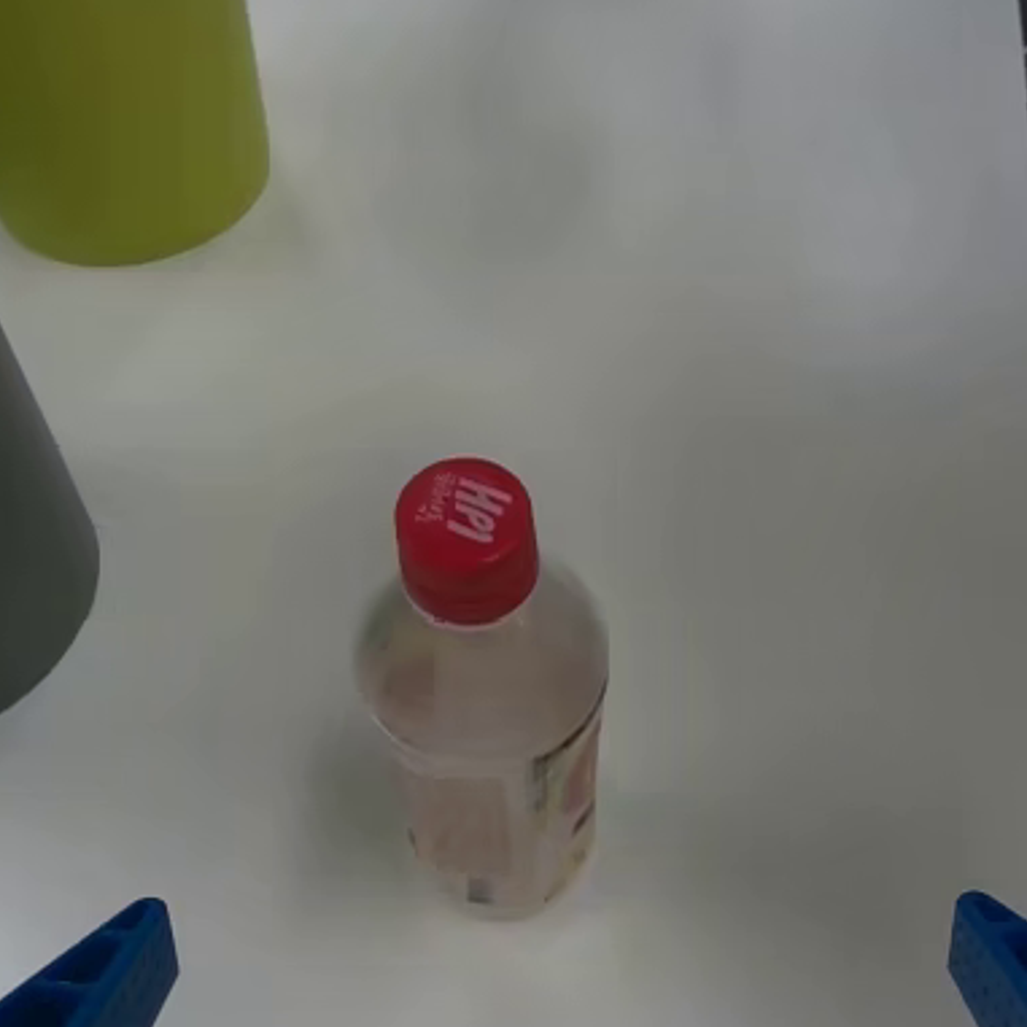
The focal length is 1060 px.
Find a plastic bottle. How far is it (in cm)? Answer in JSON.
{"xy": [486, 702], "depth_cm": 26.2}
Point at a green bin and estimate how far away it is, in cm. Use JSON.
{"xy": [90, 30], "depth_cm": 46.1}
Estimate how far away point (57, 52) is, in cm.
46.3
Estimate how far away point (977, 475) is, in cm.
51.0
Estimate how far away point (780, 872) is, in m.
0.409
